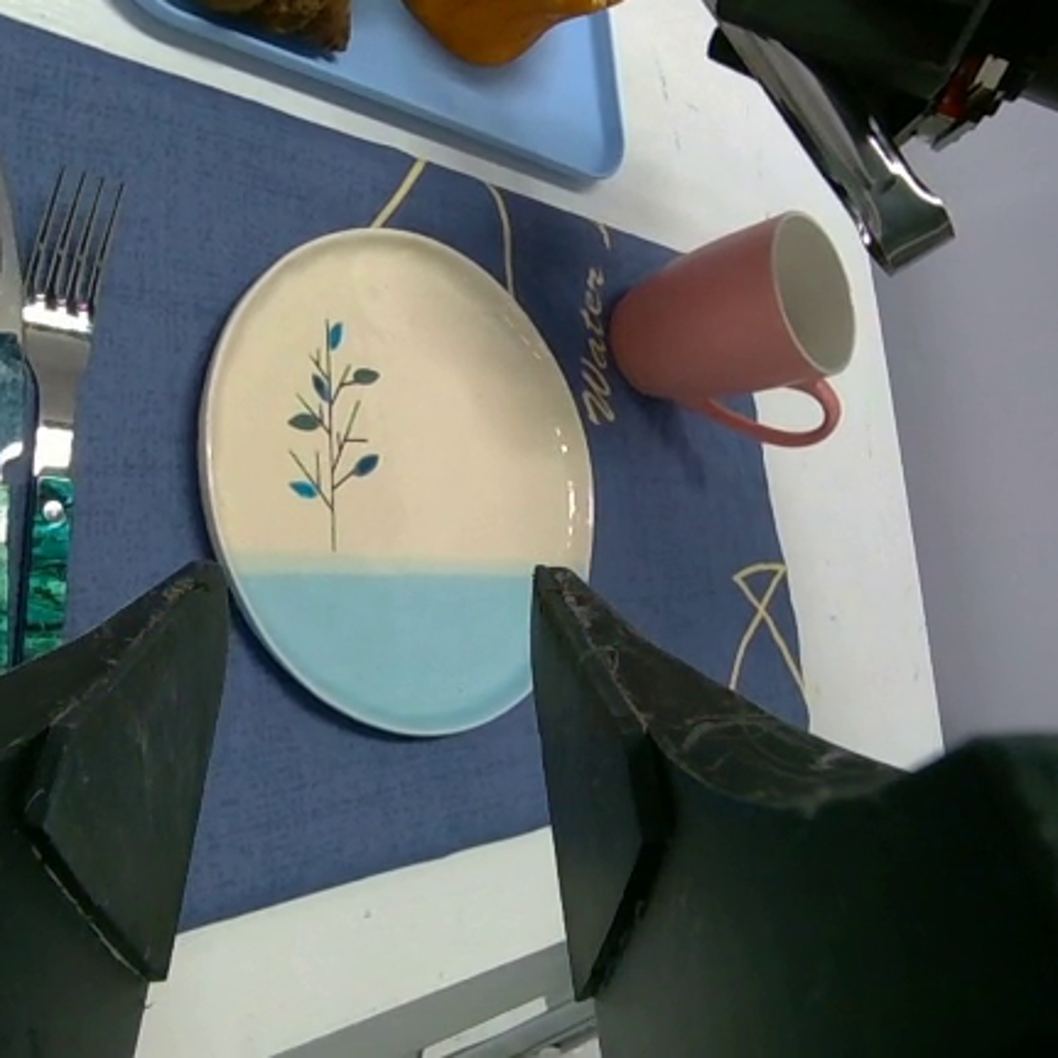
Please say which way the pink mug seen at (742,315) must be moved horizontally for it to be centred in this photo.
(A) left
(B) right

A

Is the pink mug seen at (742,315) less broad than 1.9in?
(A) No
(B) Yes

A

Horizontal direction for moving the pink mug seen at (742,315) to the tray seen at (546,111)? (left/right)
(A) right
(B) left

B

